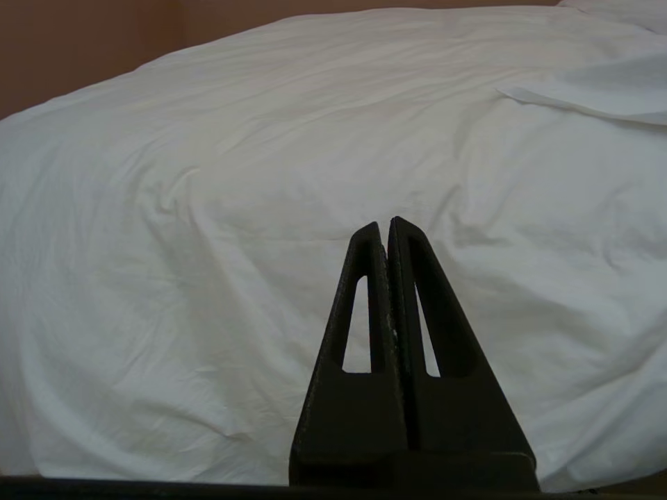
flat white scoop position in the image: Not visible
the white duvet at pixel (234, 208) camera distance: 48.3 cm
